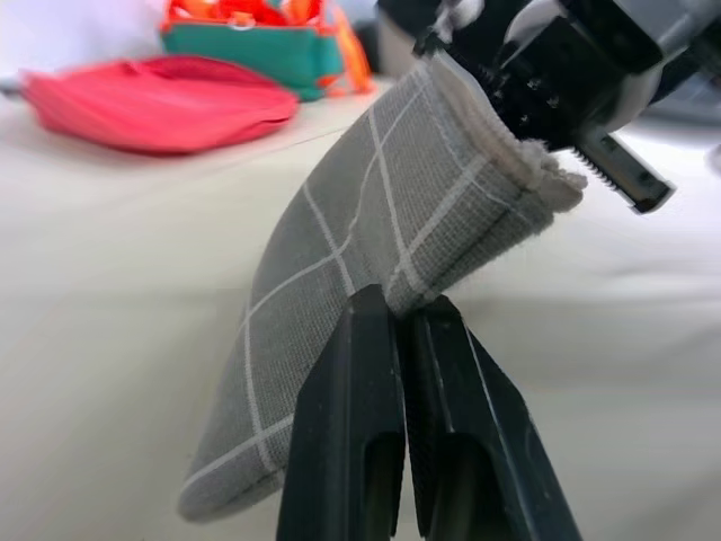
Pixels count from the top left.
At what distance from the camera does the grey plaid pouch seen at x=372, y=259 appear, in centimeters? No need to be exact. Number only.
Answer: 10
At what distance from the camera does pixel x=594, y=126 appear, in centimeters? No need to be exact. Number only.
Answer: 18
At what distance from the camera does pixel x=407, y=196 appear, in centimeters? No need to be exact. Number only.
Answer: 9
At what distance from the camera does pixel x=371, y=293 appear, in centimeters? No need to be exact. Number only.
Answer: 8
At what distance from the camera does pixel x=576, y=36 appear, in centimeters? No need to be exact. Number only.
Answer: 16
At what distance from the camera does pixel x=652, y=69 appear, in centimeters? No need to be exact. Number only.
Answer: 17
